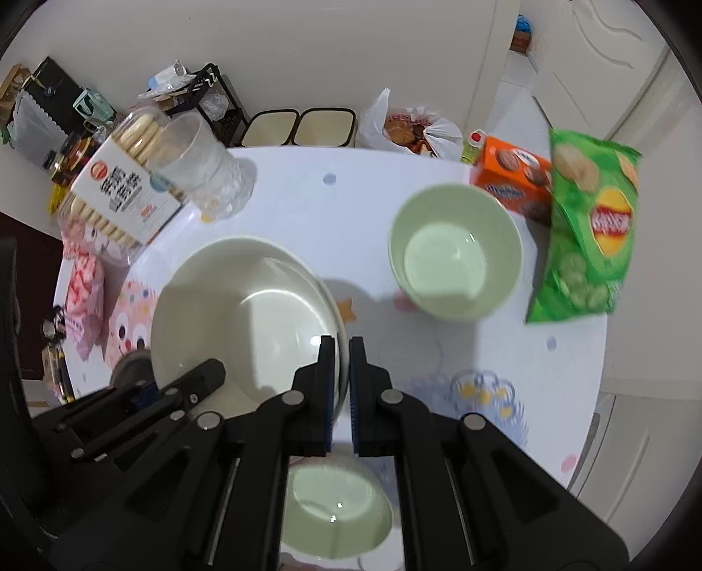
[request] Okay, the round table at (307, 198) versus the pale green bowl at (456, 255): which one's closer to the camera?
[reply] pale green bowl
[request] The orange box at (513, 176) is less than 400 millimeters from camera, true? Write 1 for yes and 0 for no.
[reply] 1
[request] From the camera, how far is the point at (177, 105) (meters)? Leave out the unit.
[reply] 0.613
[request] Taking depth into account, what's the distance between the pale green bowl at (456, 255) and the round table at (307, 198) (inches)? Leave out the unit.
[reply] 6.7
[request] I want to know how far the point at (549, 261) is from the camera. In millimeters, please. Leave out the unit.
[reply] 189
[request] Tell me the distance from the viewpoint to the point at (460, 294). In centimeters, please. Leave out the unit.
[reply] 23.9
